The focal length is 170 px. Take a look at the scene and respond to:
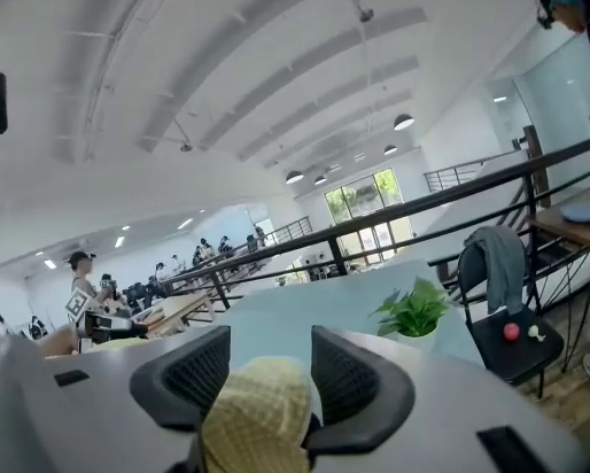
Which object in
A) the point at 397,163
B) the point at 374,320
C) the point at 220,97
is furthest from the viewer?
the point at 397,163

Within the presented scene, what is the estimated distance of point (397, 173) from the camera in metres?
6.696

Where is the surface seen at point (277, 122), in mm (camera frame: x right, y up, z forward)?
(-442, 3287, 4509)

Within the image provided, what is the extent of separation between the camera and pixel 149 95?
66.14 inches

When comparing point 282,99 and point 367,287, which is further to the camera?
point 282,99

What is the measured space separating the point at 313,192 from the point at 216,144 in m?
4.437

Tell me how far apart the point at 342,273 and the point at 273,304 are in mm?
528

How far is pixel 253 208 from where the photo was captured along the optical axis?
6094mm

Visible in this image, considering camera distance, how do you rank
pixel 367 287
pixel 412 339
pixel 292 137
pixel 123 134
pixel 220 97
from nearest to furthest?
pixel 412 339 < pixel 367 287 < pixel 123 134 < pixel 220 97 < pixel 292 137

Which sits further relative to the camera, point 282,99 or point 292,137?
point 292,137

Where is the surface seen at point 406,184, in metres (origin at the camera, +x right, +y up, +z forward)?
(4.719, 2.175, 6.686)

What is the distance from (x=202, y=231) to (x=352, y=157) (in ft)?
21.404

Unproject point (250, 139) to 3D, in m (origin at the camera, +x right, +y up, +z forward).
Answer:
(-1.291, 2.985, 4.845)

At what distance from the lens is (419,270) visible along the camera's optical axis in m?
0.782

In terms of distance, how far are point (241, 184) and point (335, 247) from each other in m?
4.806

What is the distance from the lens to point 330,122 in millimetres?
5204

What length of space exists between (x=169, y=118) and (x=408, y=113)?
287.47 inches

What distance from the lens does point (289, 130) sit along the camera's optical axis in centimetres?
466.7

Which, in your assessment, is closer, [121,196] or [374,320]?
[374,320]

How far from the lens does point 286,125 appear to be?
181.07 inches

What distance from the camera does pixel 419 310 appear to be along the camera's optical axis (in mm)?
354

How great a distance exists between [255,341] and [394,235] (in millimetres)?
8656

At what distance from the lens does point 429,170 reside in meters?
6.307
